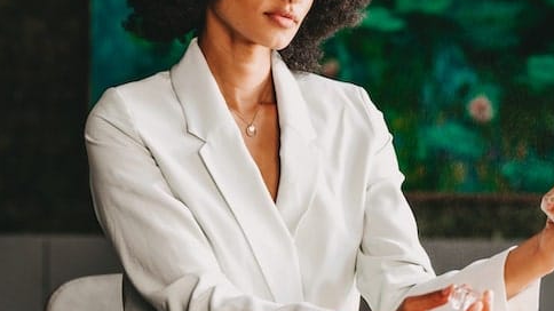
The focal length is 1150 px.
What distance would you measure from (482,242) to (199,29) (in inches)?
52.5

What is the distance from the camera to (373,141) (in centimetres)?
179

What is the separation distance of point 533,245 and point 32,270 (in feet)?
6.67

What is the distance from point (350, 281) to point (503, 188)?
1442 millimetres

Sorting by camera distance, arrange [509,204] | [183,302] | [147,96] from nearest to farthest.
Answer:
[183,302] < [147,96] < [509,204]

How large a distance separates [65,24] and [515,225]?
1.40m

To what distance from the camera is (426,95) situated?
10.2 ft

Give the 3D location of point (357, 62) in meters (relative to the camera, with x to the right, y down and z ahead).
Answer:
(0.22, -0.26, 3.15)

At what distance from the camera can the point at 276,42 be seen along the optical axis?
170 cm

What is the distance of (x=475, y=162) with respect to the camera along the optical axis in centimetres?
308

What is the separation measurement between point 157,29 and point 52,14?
4.88ft

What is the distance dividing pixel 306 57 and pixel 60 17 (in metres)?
1.54

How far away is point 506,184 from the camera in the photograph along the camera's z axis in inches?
121

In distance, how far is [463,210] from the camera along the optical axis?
3.11 meters

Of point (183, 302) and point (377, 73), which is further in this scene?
point (377, 73)

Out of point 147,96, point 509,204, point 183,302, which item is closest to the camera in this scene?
point 183,302

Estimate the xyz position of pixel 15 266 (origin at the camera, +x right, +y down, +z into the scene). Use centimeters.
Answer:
(-72, 31, 321)

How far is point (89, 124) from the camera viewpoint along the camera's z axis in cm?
165

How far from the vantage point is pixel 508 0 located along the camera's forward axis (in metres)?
3.06

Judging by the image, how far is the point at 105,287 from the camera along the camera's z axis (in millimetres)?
1723

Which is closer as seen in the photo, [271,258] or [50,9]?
[271,258]

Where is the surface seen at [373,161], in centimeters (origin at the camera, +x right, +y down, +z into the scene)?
(15, 1, 178)
